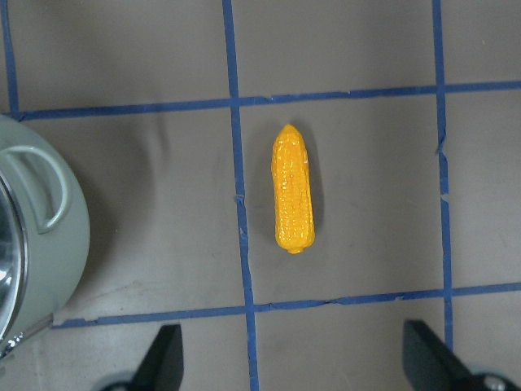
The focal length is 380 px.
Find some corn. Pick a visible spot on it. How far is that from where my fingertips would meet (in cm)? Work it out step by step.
Where the fingertips would meet: at (290, 334), depth ~ 16.0 cm
Corn: at (290, 166), depth ~ 39.5 cm
Ahead = object depth - fingertip depth = 39.5 - 16.0 = 23.5 cm
Right of the fingertips ~ 1.5 cm
Down from the fingertips ~ -8.8 cm
Total distance = sqrt(ahead**2 + right**2 + down**2) = sqrt(23.5**2 + 1.5**2 + (-8.8)**2) = 25.1 cm
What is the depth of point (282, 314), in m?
0.441
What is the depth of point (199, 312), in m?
0.437
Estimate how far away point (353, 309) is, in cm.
44.4
